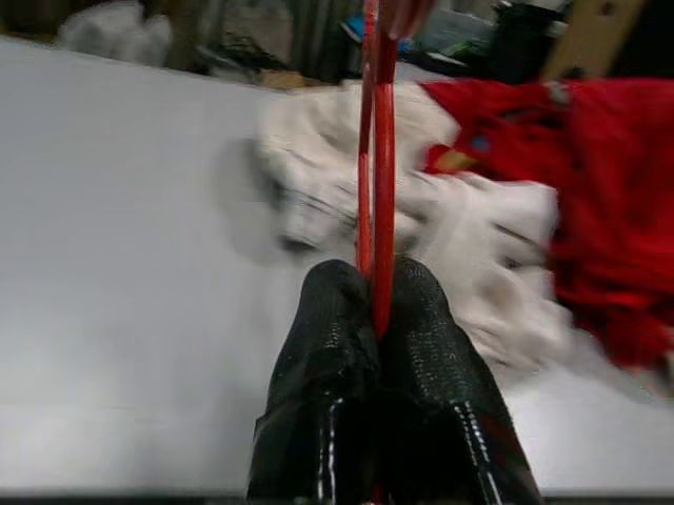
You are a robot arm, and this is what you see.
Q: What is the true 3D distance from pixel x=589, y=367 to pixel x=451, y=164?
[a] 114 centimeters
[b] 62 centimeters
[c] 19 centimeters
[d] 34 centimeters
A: c
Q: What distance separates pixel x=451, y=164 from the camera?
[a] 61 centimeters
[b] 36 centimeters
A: b
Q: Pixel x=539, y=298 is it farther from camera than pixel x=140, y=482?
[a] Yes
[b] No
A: a
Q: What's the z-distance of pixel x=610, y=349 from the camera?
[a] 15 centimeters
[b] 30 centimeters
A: b
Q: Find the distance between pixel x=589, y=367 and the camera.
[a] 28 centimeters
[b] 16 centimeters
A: a
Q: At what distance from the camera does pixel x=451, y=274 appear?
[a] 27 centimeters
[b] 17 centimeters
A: a
